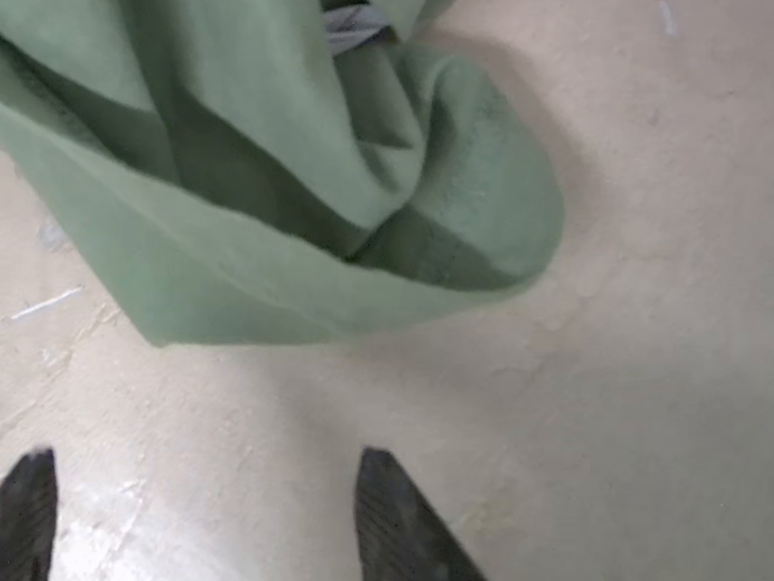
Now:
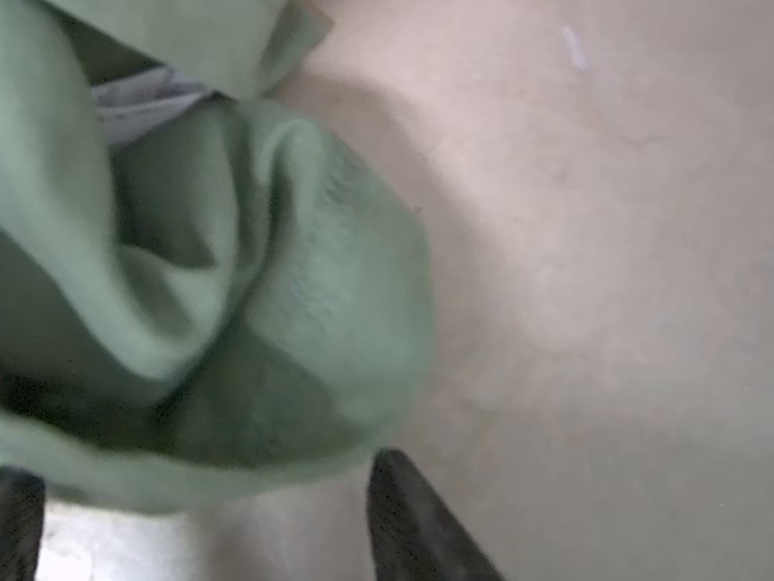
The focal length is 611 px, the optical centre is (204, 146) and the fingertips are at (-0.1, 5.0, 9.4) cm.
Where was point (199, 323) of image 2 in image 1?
[404, 186]
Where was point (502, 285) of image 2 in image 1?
[602, 200]
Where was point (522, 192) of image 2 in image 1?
[620, 130]
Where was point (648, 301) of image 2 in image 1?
[721, 215]
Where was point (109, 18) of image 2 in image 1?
out of view
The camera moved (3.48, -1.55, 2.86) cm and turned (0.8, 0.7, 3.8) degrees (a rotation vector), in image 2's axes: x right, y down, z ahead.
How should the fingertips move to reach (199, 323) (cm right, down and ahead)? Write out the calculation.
In image 1: (404, 186)
Lens distortion: small
With the camera's turn undone = (404, 186) rotated by (-0.8, -0.7, -3.8) degrees = (398, 181)
Shift in x = 398 - 199 = 199 px
Pixels from centre = 398 - 204 = 194 px
Depth = (focal length · move right - pixels from centre · move ahead) / shift = (611 · 3.48 - 194 · 2.86) / 199 = (2126.28 - 554.84) / 199 = 1571.44 / 199 = 7.9 cm
Right of the camera = (x - centre x) · depth / focal length = (199 - 204) · 7.9 / 611 = -0.1 cm
Down from the camera = (y - centre y) · depth / focal length = (323 - 146) · 7.9 / 611 = 2.3 cm
Offset = (right, down, depth) - fingertips = (-0.1, 2.3, 7.9) - (-0.1, 5.0, 9.4) = (0.0, -2.7, -1.5) cm
Between the fingers? no
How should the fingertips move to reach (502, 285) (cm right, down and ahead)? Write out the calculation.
In image 1: (602, 200)
Lens distortion: small
With the camera's turn undone = (602, 200) rotated by (-0.8, -0.7, -3.8) degrees = (595, 182)
Shift in y = 182 - 285 = -103 px
Pixels from centre = 182 - 146 = 36 px
Depth = (focal length · move down - pixels from centre · move ahead) / shift = (611 · (-1.55) - 36 · 2.86) / (-103) = (-947.05 - 102.96) / (-103) = -1050.01 / (-103) = 10.2 cm
Right of the camera = (x - centre x) · depth / focal length = (502 - 204) · 10.2 / 611 = 5.0 cm
Down from the camera = (y - centre y) · depth / focal length = (285 - 146) · 10.2 / 611 = 2.3 cm
Offset = (right, down, depth) - fingertips = (5.0, 2.3, 10.2) - (-0.1, 5.0, 9.4) = (5.1, -2.7, 0.8) cm
Between the fingers? no
